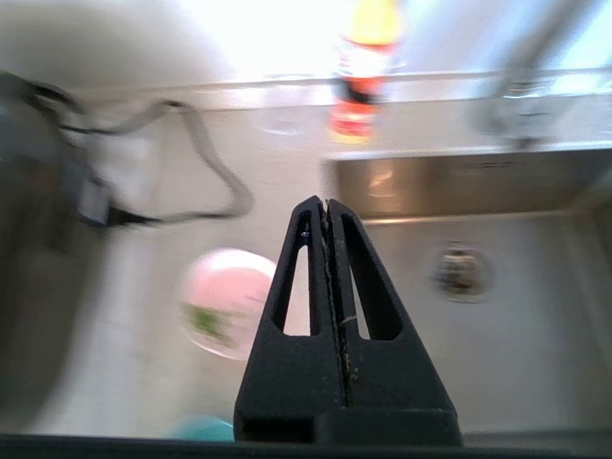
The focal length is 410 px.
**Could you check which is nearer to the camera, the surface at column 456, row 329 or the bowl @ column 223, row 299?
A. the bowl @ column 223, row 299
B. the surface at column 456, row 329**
A.

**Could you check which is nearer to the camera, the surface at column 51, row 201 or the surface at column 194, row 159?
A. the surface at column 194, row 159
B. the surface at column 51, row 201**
B.

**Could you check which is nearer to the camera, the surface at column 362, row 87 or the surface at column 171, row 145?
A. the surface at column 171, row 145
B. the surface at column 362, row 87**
B.

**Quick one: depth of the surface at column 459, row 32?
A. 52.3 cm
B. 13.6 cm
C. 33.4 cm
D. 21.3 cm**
A.

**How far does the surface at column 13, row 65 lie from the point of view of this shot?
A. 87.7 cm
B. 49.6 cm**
B.

